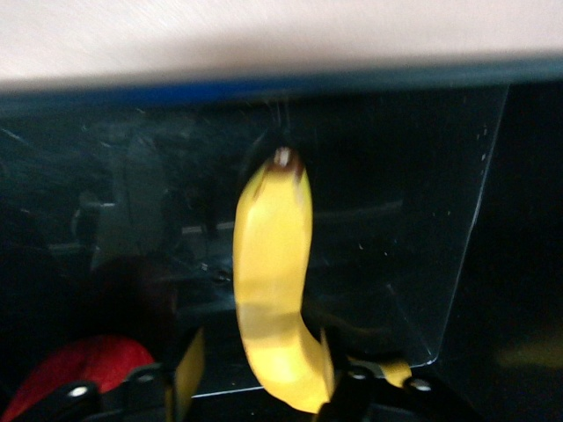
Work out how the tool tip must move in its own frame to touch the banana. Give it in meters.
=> right: 0.005, then up: 0.028, then forward: 0.007
